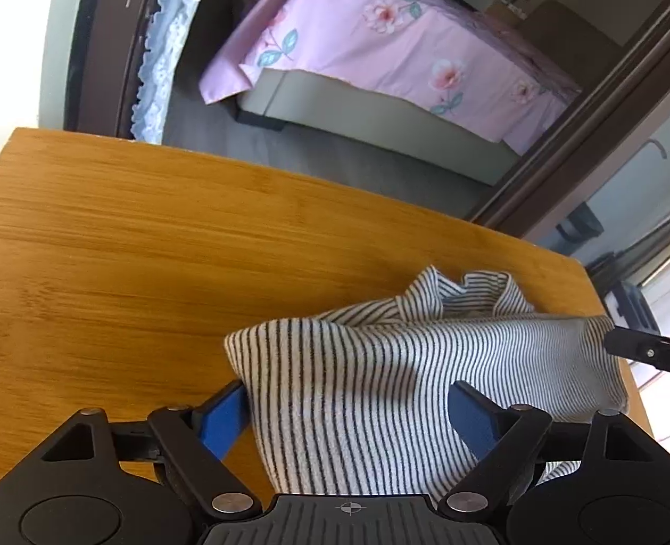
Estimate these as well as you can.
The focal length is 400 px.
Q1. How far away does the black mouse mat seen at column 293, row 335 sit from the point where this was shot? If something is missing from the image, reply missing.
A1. missing

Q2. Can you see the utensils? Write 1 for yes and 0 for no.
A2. 0

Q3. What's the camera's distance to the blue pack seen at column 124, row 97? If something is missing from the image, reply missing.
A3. missing

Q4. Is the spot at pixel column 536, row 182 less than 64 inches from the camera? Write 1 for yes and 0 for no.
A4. 1

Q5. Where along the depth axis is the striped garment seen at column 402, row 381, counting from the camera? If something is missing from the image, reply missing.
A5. The camera is 6.2 inches from the striped garment seen at column 402, row 381.

